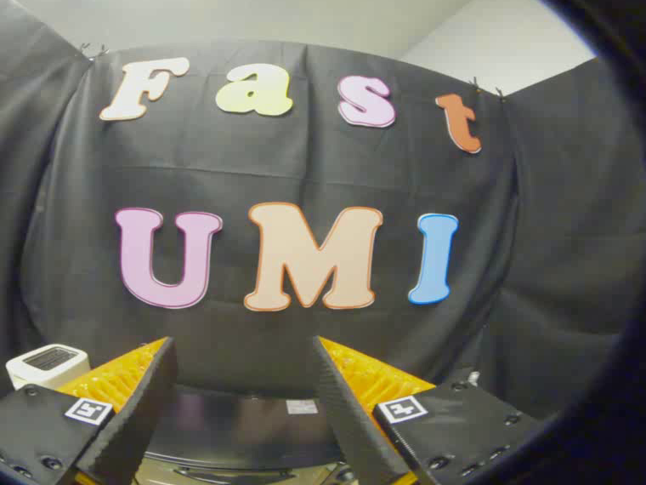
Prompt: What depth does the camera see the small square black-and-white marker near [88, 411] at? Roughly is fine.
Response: approximately 0.05m

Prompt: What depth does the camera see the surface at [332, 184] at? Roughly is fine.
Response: approximately 0.71m

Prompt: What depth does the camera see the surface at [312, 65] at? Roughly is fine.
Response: approximately 0.71m

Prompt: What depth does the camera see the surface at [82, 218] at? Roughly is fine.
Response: approximately 0.55m

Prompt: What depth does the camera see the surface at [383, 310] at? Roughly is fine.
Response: approximately 0.74m

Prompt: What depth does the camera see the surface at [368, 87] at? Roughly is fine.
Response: approximately 0.75m

